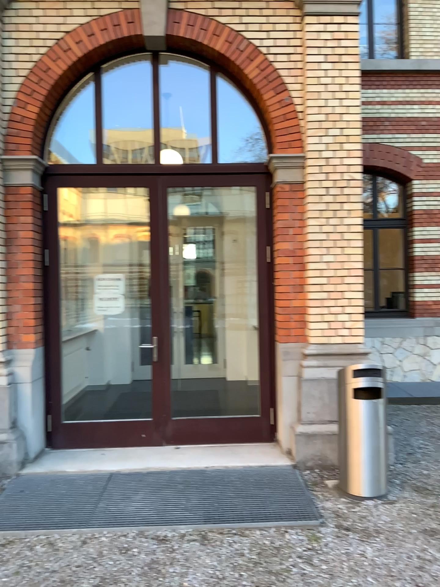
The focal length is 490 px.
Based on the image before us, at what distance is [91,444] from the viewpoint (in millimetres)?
4758

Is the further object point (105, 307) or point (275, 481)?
point (105, 307)

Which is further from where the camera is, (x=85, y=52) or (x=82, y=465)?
(x=85, y=52)

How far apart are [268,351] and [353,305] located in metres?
0.98

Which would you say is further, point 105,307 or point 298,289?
point 105,307

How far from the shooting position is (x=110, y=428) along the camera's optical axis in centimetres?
490

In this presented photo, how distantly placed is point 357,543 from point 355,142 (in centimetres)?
338

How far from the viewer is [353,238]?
4574mm

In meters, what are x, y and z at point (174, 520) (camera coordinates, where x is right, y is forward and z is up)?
(-0.31, 3.35, -1.60)

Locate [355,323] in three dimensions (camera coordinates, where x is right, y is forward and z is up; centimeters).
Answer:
(128, 457, -34)

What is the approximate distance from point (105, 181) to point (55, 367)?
74.8 inches

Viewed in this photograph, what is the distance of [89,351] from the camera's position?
16.3 feet

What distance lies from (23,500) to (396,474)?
9.87ft

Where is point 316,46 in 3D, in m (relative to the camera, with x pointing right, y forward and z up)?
(0.92, 4.62, 2.29)

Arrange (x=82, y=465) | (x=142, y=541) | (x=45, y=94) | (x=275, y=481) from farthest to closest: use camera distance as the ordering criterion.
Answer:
(x=45, y=94) → (x=82, y=465) → (x=275, y=481) → (x=142, y=541)

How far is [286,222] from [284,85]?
132 centimetres

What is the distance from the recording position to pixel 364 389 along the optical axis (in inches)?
154

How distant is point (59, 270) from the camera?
15.5 feet

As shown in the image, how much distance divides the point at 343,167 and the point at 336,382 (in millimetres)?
2014

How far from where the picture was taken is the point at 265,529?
324 cm

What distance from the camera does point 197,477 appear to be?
409 cm

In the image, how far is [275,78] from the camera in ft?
15.5

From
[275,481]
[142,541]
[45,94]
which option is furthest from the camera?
[45,94]
